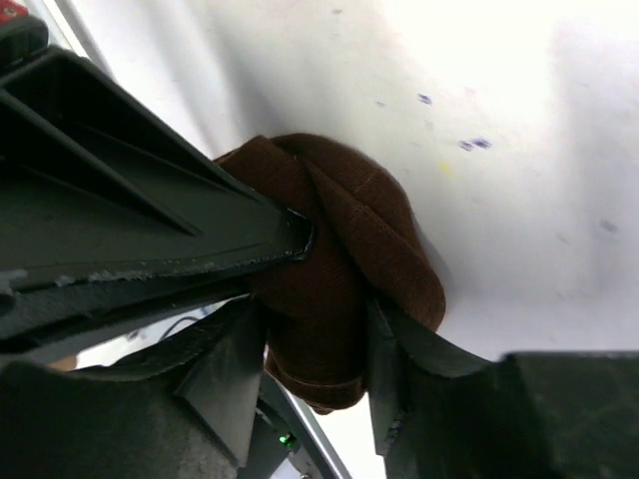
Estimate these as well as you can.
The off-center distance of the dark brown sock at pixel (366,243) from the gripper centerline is 17 millimeters to the right.
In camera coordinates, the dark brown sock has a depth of 114 millimeters.
